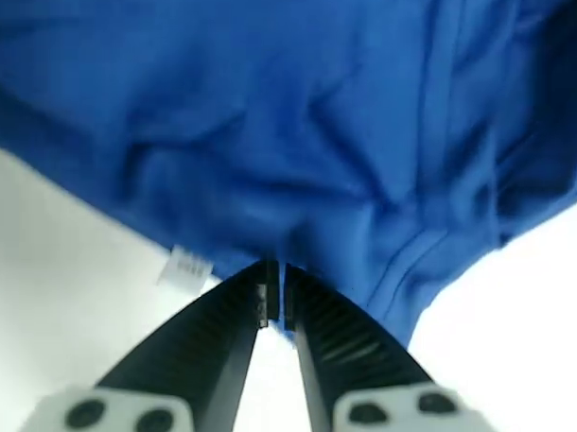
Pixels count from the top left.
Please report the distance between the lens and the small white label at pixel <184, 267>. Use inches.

approximately 6.1 in

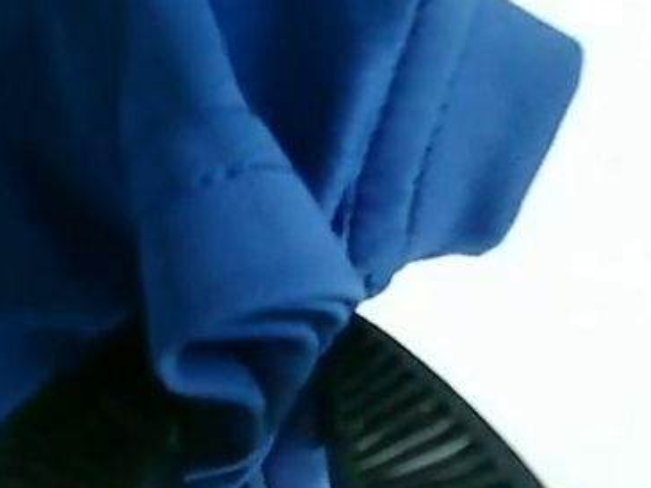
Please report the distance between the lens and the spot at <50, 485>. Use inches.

approximately 3.5 in

